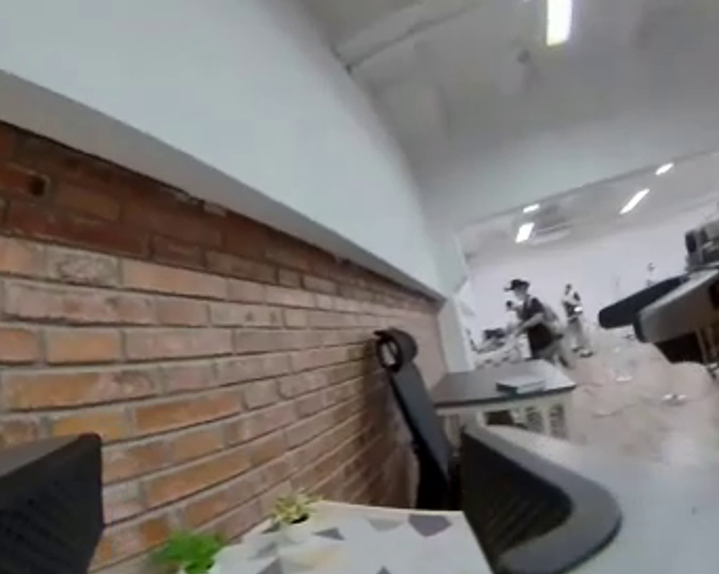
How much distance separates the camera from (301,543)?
0.469 m

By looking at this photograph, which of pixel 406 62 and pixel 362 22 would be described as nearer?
pixel 362 22

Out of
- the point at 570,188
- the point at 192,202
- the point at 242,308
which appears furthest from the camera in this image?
the point at 570,188

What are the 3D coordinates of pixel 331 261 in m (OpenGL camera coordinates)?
(-0.101, 0.092, -1.142)

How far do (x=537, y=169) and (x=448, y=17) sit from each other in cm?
166.4

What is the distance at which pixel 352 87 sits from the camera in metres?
1.704

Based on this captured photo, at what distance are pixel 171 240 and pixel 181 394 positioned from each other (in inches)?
11.13

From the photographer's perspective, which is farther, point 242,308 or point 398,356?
point 398,356

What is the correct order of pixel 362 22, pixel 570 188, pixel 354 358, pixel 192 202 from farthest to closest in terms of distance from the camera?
pixel 570 188 > pixel 362 22 > pixel 354 358 > pixel 192 202

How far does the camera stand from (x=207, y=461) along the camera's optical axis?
0.463 meters

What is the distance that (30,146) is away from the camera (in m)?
0.278

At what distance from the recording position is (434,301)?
296.1cm

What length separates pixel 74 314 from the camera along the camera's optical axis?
1.047ft

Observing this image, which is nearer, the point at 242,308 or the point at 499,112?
the point at 242,308

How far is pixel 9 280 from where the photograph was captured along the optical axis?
241 mm

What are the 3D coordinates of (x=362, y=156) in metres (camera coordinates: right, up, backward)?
(0.029, 0.604, -1.421)

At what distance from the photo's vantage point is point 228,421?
1.752 ft

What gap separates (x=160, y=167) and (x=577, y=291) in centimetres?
585.3

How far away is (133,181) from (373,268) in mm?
1036

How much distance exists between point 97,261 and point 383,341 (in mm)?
1043

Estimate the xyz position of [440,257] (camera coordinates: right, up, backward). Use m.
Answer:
(0.755, 0.271, -2.981)

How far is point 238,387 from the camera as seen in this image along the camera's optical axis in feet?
1.910

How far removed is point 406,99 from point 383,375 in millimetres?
2336
